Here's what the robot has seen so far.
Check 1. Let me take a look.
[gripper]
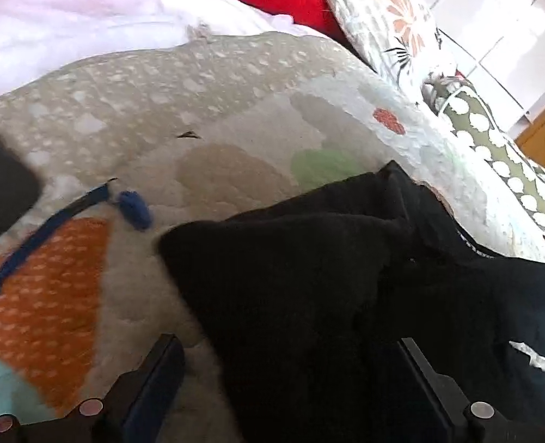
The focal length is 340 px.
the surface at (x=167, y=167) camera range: 17 cm
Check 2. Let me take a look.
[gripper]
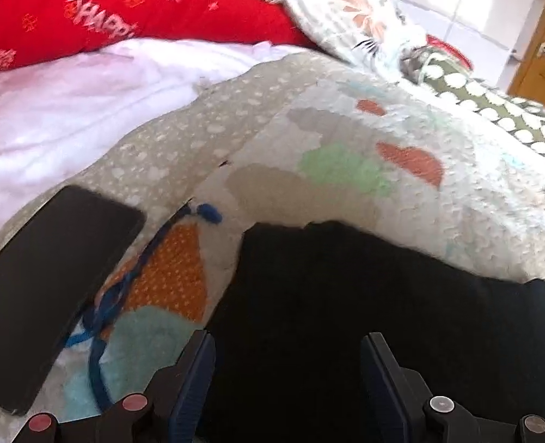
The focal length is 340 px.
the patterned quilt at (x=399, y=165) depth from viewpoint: 36 cm
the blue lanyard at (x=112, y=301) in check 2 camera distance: 17 cm
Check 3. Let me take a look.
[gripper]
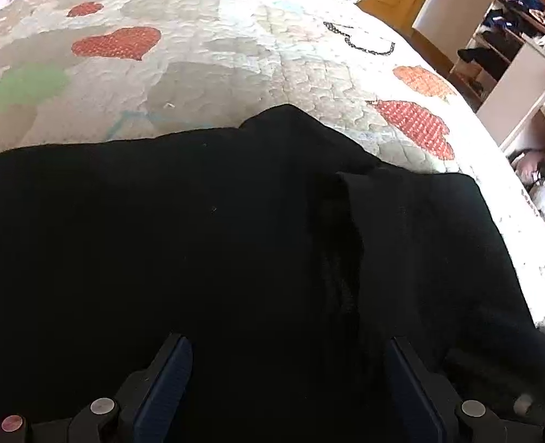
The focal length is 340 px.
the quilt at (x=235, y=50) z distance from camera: 30 cm
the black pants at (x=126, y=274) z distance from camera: 12 cm
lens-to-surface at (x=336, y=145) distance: 20 cm
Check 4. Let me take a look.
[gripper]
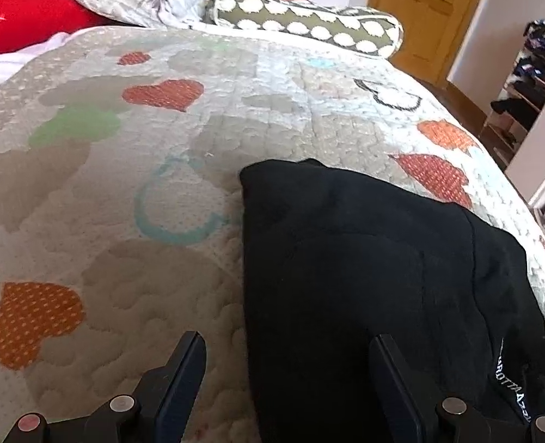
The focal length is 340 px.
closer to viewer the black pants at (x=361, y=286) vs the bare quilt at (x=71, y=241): The black pants
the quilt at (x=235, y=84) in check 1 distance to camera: 26 cm
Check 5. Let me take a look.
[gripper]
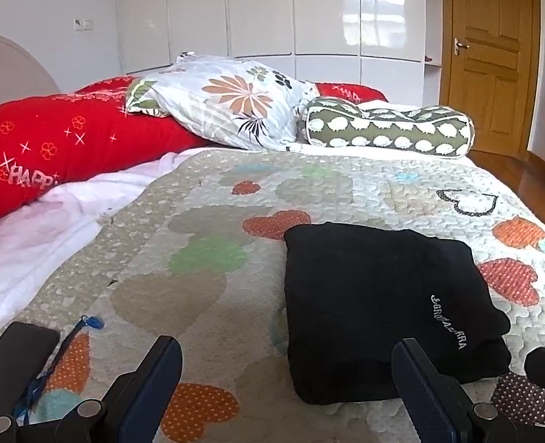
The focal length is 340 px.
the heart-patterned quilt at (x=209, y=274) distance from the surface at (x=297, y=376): 19 cm
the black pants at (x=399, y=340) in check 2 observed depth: 16 cm
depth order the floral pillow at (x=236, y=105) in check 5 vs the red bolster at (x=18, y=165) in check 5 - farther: The floral pillow
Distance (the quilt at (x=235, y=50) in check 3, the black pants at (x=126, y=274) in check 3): 26 cm
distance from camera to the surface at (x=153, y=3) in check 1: 35 cm
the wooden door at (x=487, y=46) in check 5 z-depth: 222 cm
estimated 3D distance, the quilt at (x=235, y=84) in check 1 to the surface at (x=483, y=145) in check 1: 53 cm
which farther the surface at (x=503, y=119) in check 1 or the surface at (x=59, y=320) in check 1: The surface at (x=503, y=119) in check 1
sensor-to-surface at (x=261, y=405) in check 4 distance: 11 cm
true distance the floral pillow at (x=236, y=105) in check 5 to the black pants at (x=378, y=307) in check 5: 63 cm
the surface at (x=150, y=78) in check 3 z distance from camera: 24 cm
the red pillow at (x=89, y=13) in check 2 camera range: 44 cm
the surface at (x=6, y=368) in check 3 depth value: 9 cm
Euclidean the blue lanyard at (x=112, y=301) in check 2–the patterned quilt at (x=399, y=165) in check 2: 32 cm
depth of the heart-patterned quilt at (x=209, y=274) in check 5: 37 cm
